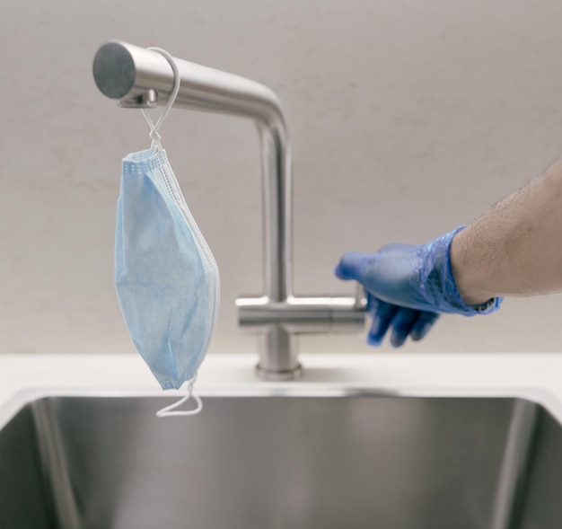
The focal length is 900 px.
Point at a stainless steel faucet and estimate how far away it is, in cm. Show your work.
Pixel: (268, 116)
Edge pixels: (136, 46), (317, 331)
Size in the image = sqrt((317 - 136)^2 + (331 - 46)^2) = 338 px
Actual size ≈ 30.2 cm
Distance = focal length * actual size / size in the image = 900 * 30.2 / 338 = 80.4 cm
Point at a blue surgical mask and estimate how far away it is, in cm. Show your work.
Pixel: (163, 269)
Edge pixels: (153, 48), (182, 412)
Size in the image = sqrt((182 - 153)^2 + (412 - 48)^2) = 365 px
Actual size ≈ 26.1 cm
Distance = focal length * actual size / size in the image = 900 * 26.1 / 365 = 64.4 cm
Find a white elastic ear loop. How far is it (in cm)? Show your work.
Pixel: (170, 101)
Edge pixels: (153, 148), (171, 57)
Size in the image = sqrt((171 - 153)^2 + (148 - 57)^2) = 93 px
Actual size ≈ 6.5 cm
Distance = focal length * actual size / size in the image = 900 * 6.5 / 93 = 62.9 cm
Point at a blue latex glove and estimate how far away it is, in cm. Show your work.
Pixel: (408, 287)
Edge pixels: (336, 275), (501, 300)
Size in the image = sqrt((501 - 336)^2 + (300 - 275)^2) = 167 px
Actual size ≈ 15.1 cm
Distance = focal length * actual size / size in the image = 900 * 15.1 / 167 = 81.4 cm
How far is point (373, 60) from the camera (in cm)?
86.3
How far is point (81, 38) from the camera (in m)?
0.862
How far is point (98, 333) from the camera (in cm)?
95.5
